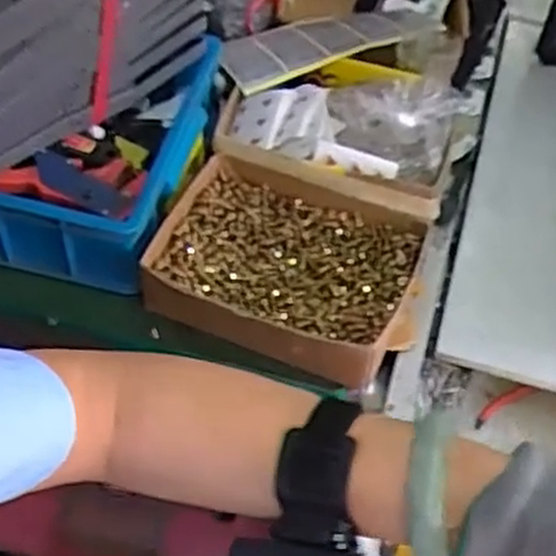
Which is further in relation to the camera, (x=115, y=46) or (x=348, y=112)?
(x=348, y=112)

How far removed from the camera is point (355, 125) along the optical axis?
826 mm

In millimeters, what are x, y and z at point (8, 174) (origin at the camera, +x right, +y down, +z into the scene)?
(-218, -81, 697)

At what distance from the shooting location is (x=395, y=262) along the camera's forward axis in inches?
29.17

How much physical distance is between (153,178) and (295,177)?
0.132m

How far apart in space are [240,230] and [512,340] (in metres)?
0.277

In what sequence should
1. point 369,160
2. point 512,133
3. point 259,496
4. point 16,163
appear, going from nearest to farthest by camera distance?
point 259,496
point 16,163
point 369,160
point 512,133

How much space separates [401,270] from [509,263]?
178mm

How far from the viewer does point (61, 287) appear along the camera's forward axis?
28.84 inches

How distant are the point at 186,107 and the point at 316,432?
20.82 inches

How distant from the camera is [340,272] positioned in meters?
0.745

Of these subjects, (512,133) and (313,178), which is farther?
(512,133)

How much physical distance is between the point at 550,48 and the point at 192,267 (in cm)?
58.8

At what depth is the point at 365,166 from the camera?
0.784 meters

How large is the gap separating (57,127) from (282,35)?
1.070 ft

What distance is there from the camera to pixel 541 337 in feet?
2.487

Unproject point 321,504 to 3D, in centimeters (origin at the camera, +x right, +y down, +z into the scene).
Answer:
(2.0, 10.4, 36.2)

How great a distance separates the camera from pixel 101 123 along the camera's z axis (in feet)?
2.542

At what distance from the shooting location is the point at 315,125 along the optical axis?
0.818 metres

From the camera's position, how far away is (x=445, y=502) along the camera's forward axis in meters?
0.337

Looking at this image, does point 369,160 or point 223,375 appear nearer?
point 223,375

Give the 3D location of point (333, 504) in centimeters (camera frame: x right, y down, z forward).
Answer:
(2.5, 10.3, 35.9)

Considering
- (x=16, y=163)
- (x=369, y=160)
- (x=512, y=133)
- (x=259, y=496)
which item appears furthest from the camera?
(x=512, y=133)
